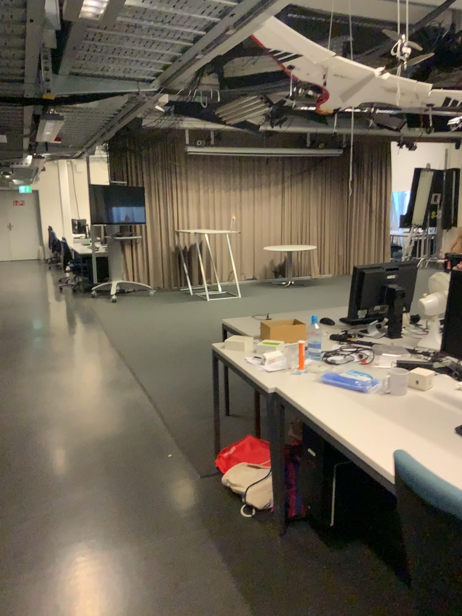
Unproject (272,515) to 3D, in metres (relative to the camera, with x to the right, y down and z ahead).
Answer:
(0.20, 1.03, 2.49)

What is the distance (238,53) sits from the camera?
2.21 meters

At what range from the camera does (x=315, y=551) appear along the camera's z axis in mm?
2299

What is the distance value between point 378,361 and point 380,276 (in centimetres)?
69

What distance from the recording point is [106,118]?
373 cm

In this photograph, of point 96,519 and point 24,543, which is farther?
point 96,519

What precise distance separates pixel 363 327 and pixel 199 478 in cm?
131

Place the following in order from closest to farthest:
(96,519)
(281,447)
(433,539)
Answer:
(433,539), (281,447), (96,519)

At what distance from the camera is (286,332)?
312 cm

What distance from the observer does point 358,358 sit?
8.68ft

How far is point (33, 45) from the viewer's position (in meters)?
1.83

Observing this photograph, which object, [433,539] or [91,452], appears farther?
[91,452]

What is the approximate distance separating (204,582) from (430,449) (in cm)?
111

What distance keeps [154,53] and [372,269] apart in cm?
176

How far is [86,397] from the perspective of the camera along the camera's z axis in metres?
4.18

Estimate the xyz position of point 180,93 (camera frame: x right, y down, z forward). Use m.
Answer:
(-0.27, -1.11, 2.76)

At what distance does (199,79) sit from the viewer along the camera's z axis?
2.48 metres

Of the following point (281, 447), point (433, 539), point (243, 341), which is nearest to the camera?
point (433, 539)

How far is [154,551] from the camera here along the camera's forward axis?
7.63ft

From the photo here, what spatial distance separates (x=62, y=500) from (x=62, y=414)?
1210mm

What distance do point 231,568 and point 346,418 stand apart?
2.85ft

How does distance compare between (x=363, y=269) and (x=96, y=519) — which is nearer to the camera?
(x=96, y=519)

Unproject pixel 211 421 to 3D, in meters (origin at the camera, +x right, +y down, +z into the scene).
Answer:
(-0.12, 0.81, 3.46)
